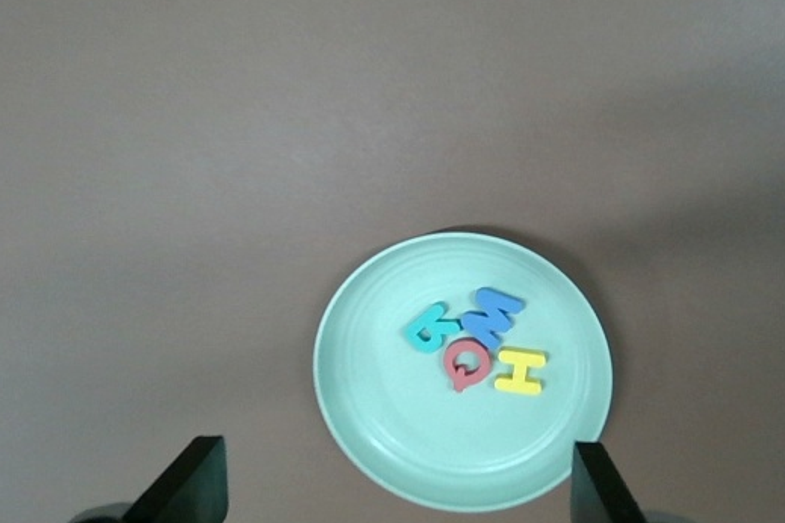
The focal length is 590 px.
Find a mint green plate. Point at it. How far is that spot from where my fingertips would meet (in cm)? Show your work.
Where the fingertips would meet: at (400, 471), depth ≈ 16.4 cm
Mint green plate: at (478, 448), depth ≈ 42.1 cm
Ahead = object depth − fingertip depth = 42.1 − 16.4 = 25.7 cm
Right of the fingertips ≈ 4.0 cm
Down from the fingertips ≈ 8.1 cm
Total distance = √(ahead² + right² + down²) = √(25.7² + 4.0² + 8.1²) = 27.2 cm
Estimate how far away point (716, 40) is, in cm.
35.2
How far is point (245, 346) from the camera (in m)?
0.43
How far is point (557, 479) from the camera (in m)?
0.39
